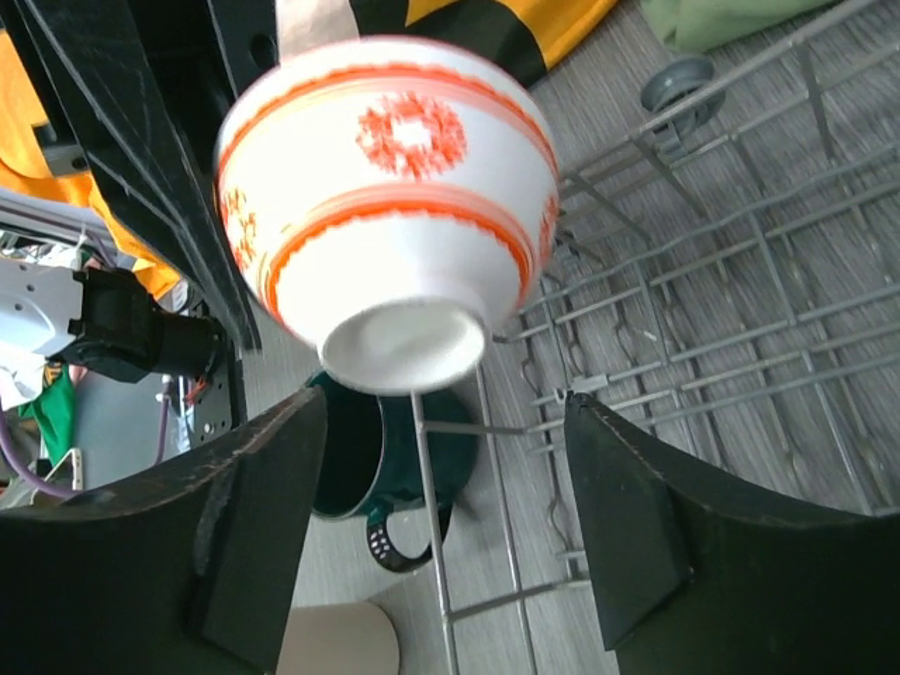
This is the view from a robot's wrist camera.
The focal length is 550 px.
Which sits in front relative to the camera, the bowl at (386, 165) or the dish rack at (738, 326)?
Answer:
The bowl is nearer.
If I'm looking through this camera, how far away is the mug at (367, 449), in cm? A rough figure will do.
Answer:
Approximately 38 cm.
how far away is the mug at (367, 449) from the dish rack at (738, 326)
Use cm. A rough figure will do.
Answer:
Straight line: 24 cm.
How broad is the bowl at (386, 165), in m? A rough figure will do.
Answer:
0.09 m or so.
